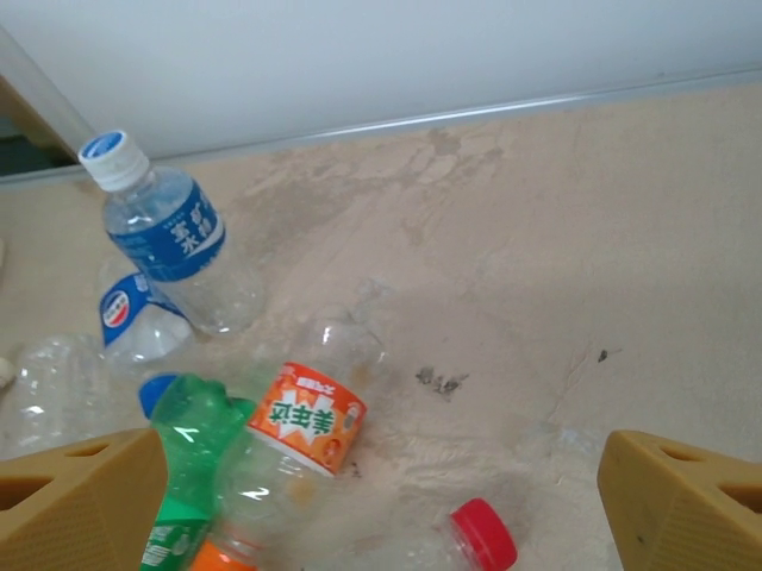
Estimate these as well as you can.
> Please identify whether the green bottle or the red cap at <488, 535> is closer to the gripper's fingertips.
The red cap
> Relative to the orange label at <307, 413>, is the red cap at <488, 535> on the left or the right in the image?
Right
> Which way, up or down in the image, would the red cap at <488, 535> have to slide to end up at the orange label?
Up
